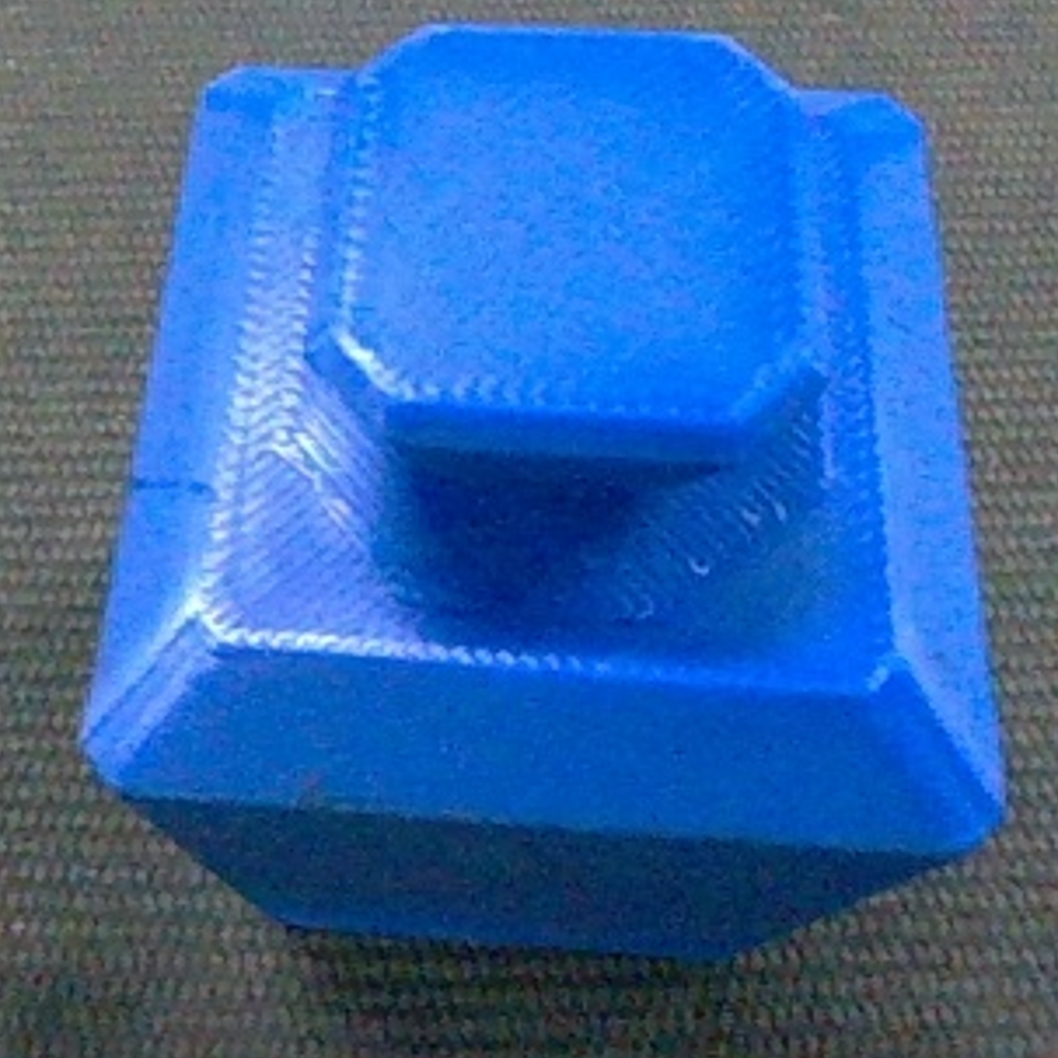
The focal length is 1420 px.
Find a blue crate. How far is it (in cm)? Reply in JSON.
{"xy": [542, 616], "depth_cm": 7.0}
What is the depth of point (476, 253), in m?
0.07
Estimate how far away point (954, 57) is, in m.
0.18
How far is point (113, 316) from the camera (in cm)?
16.1
